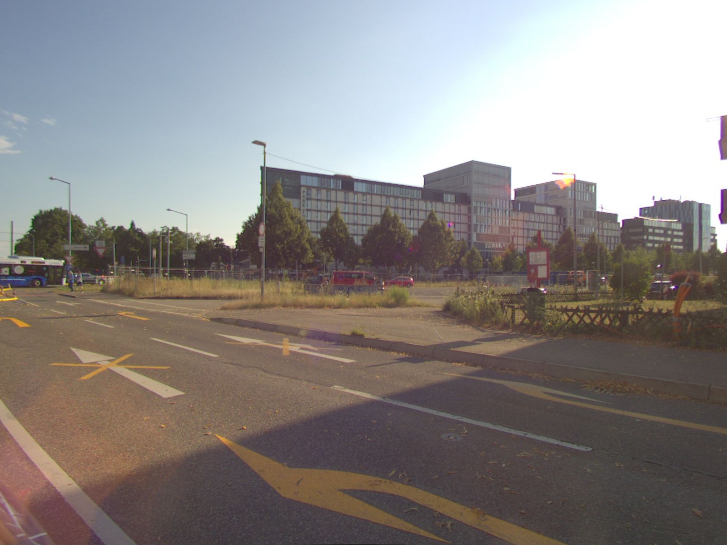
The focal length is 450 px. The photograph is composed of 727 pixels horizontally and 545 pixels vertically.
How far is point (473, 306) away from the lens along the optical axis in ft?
44.1

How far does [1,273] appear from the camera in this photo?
141 ft

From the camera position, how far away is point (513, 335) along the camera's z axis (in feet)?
33.9

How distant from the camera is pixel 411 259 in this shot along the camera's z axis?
7639 cm

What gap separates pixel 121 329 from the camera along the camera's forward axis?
38.7 ft

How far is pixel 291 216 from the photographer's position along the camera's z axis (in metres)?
66.0

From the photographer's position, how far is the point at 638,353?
25.9 ft

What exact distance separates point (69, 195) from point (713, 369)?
48.1 m

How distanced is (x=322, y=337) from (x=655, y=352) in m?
6.51

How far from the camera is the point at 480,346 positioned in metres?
8.59

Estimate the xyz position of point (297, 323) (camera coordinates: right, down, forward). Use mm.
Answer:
(-1788, 1358, 12374)

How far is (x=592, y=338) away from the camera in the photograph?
32.0 feet

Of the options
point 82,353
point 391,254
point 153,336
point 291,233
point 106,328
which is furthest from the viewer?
point 391,254

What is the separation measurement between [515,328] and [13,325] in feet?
45.8

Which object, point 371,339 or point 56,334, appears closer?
point 371,339

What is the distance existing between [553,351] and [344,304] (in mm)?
12422

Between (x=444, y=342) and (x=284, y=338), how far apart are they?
3721 millimetres

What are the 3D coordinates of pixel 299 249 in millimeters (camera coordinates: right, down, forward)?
(-9335, -3276, 66184)

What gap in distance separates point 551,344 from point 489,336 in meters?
1.47

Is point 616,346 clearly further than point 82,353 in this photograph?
Yes

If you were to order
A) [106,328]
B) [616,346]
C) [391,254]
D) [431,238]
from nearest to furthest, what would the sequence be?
[616,346]
[106,328]
[391,254]
[431,238]

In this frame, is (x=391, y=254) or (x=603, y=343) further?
(x=391, y=254)

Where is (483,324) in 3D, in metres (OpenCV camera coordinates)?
(3.17, 1.33, 12.05)
